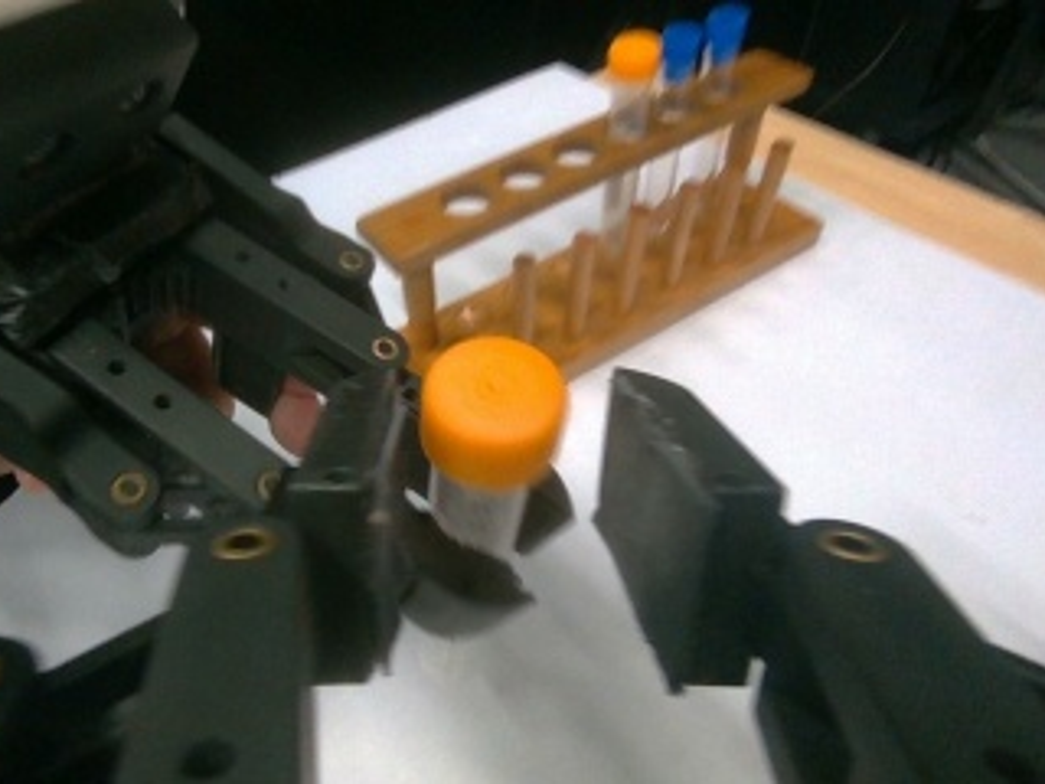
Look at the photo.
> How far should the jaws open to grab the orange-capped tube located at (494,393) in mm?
20 mm.
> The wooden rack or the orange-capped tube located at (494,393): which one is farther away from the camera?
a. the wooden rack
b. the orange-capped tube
a.
